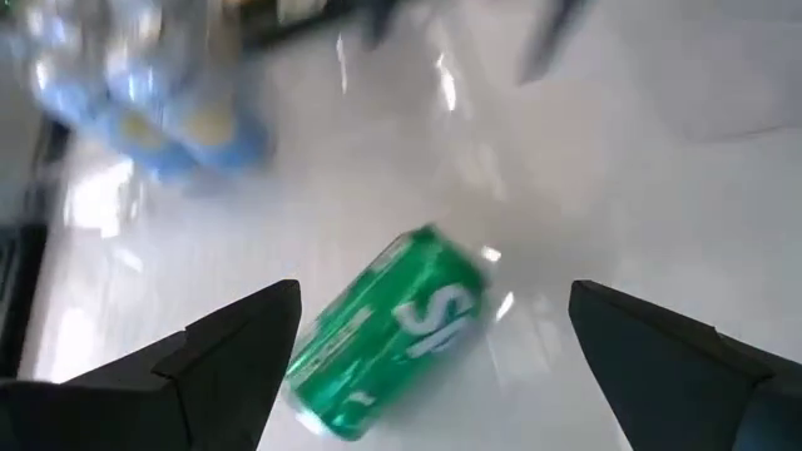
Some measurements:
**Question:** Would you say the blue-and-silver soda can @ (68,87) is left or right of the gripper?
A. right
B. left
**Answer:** B

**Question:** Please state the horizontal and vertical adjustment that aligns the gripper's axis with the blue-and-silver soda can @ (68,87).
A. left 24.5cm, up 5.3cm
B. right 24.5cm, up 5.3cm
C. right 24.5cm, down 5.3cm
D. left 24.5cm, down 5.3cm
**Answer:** A

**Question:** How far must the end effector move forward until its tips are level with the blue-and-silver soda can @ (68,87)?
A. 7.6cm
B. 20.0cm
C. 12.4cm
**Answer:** B

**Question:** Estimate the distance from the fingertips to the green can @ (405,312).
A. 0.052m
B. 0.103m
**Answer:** B

